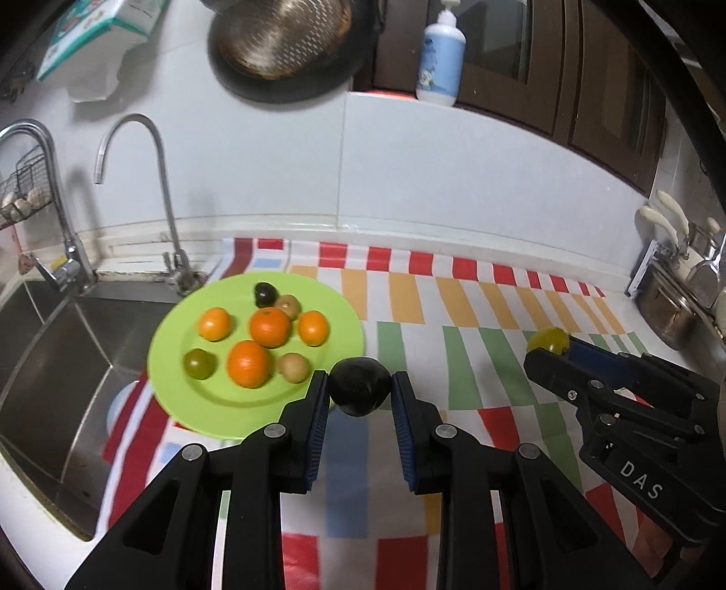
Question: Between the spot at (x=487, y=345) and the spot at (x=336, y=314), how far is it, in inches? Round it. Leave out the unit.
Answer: 7

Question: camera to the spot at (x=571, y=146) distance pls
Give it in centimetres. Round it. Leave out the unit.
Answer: 35

